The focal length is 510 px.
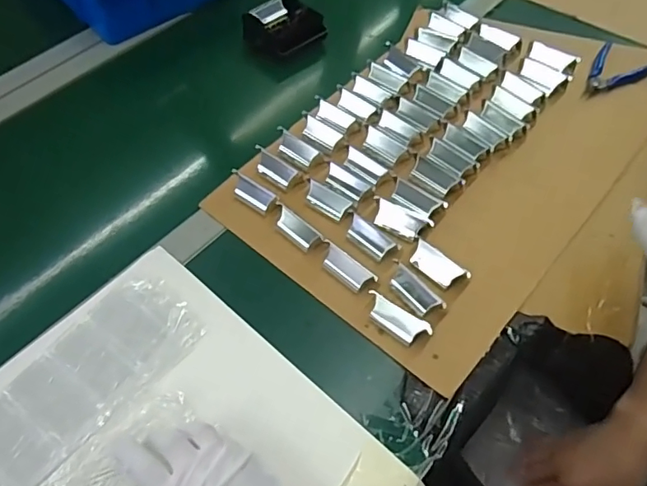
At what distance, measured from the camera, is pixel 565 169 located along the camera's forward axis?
0.64 m

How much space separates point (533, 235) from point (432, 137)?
15.7cm

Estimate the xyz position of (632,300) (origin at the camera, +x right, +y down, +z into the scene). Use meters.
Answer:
(0.302, 0.058, 0.558)

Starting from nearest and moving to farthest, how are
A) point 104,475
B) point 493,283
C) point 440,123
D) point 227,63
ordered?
point 104,475 → point 493,283 → point 440,123 → point 227,63

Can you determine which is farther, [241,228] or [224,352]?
[241,228]

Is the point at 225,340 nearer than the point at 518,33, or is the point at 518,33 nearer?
the point at 225,340

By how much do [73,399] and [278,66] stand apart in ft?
1.80

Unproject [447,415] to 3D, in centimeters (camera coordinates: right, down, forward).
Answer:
(10.5, 15.2, 46.6)

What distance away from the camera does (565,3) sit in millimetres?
858

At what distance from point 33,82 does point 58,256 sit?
521mm

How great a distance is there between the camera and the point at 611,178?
2.090 feet

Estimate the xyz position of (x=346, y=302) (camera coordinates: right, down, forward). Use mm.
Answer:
(20, 59, 508)

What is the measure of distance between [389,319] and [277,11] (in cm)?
51.7

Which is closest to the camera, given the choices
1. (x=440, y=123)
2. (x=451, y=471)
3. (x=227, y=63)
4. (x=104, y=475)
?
(x=104, y=475)

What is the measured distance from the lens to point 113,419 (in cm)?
41.7

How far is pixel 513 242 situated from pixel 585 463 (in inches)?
10.41

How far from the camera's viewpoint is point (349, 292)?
51.2 centimetres

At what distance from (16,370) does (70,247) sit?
0.74 metres

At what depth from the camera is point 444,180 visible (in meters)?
0.60

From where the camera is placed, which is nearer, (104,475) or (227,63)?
(104,475)

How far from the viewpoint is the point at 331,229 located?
1.809 ft

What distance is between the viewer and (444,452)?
45.0 centimetres

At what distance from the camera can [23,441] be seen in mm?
395
